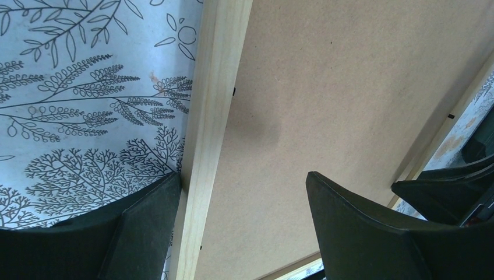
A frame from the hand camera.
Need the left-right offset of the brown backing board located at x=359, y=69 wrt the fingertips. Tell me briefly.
That's 7.9 centimeters to the right.
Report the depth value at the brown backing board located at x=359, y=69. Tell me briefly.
17.2 centimeters from the camera.
